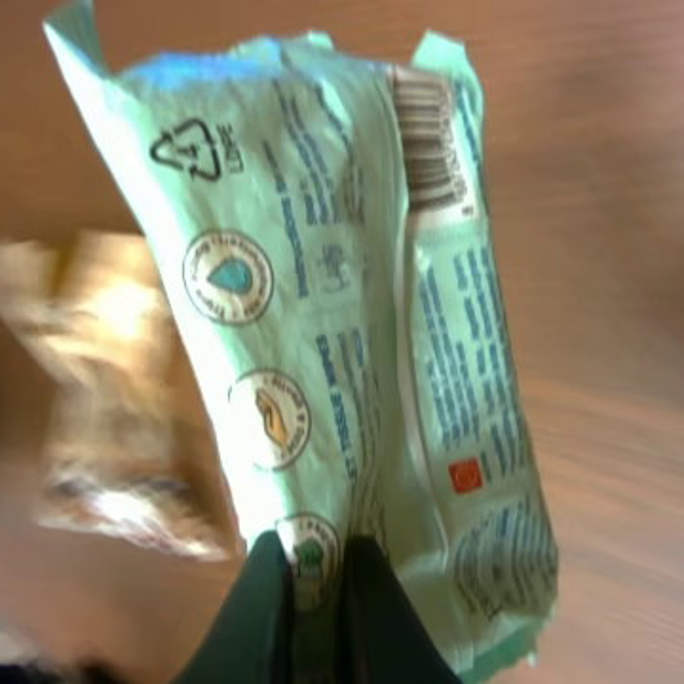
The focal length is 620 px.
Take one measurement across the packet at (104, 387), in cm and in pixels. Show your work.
Physical size: about 20.1 cm
Edges: (76, 247), (135, 542)
Apparent size = sqrt((135 - 76)^2 + (542 - 247)^2) = 301 px
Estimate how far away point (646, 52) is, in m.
0.205
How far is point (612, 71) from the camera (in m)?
0.213
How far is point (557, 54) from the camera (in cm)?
22.2
